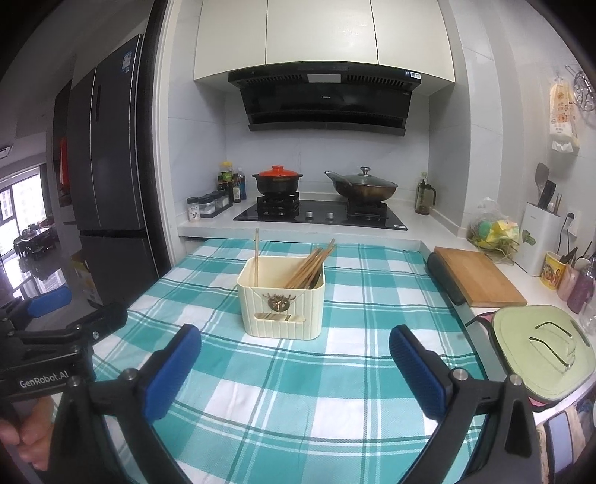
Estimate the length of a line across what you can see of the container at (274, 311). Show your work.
Physical size: about 15.1 cm
Edge pixels: (238, 294), (323, 299)
Apparent size = sqrt((323 - 238)^2 + (299 - 294)^2) = 85 px
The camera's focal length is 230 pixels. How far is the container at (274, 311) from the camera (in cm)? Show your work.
Depth = focal length * physical size / apparent size = 230 * 15.1 / 85 = 40.9 cm
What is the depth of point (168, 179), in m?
0.805
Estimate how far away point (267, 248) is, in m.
0.809
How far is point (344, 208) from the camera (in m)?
1.131
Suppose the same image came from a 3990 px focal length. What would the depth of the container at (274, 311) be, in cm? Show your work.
Depth = focal length * physical size / apparent size = 3990 * 15.1 / 85 = 708.8 cm
